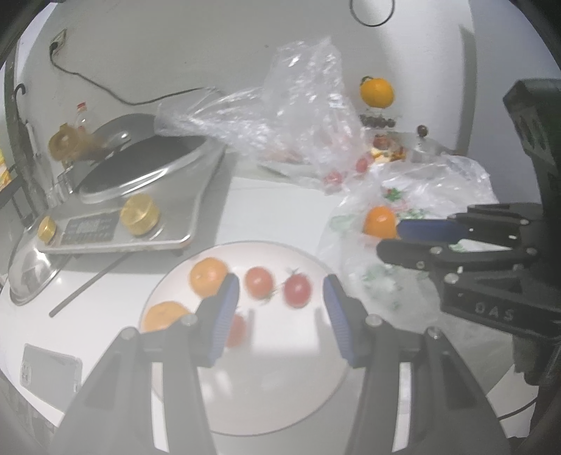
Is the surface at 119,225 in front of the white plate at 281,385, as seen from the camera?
no
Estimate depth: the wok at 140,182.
around 23.7 centimetres
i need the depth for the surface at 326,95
around 31.0 centimetres
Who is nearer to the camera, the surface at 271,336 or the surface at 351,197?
the surface at 271,336
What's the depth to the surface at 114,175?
around 25.1 centimetres
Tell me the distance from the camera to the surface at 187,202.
around 20.4 centimetres
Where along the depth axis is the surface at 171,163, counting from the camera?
around 26.2 centimetres
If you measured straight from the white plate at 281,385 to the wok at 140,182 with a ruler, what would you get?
around 27.7 centimetres
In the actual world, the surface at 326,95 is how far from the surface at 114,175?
around 36.8 centimetres
